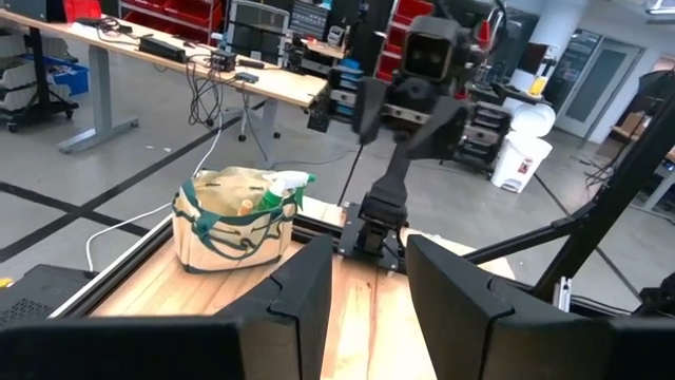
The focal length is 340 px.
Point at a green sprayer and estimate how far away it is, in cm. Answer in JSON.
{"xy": [282, 188], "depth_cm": 59.4}
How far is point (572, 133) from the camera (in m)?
5.12
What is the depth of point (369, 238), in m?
0.68
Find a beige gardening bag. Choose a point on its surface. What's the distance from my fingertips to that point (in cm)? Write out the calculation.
Where the fingertips would meet: pixel (371, 252), depth ≈ 11.0 cm
Beige gardening bag: pixel (234, 219), depth ≈ 50.4 cm
Forward = object depth - fingertip depth = 50.4 - 11.0 = 39.4 cm
Right of the fingertips ≈ -16.6 cm
Down from the fingertips ≈ 1.9 cm
Total distance = √(forward² + right² + down²) = √(39.4² + (-16.6)² + 1.9²) = 42.8 cm
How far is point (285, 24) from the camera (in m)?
2.84
